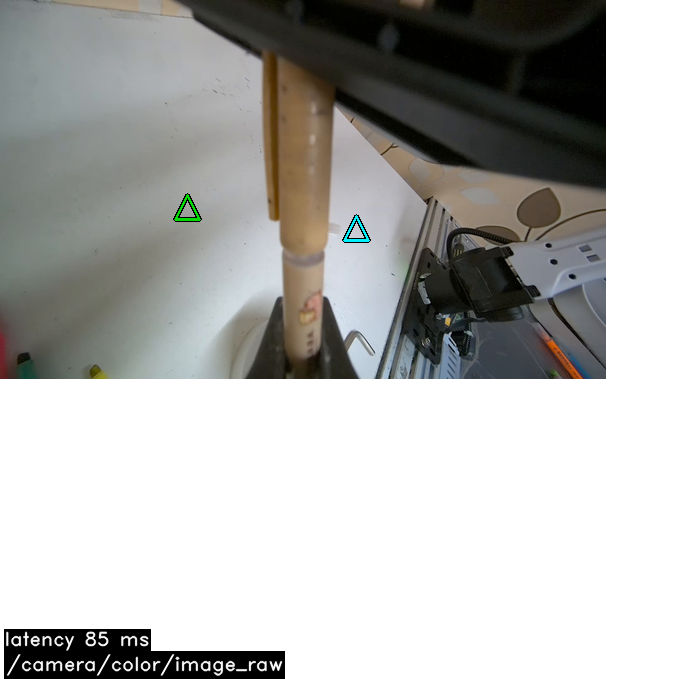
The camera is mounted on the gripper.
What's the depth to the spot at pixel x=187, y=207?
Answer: Looks like 0.269 metres.
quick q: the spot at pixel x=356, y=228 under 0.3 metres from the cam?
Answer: no
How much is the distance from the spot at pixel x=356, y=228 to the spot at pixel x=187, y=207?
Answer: 0.282 metres
